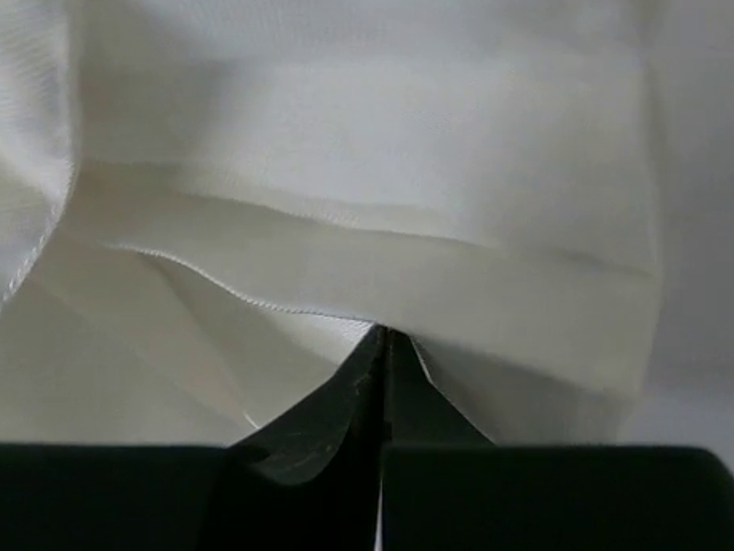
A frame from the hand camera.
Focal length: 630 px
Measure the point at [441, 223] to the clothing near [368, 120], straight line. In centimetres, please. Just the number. 2.4
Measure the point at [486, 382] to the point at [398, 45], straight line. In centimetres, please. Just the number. 7.2
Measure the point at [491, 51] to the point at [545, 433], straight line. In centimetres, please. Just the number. 8.3
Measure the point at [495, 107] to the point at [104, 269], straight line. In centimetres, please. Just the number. 12.6
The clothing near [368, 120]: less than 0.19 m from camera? yes
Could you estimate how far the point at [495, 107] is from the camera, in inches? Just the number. 3.7
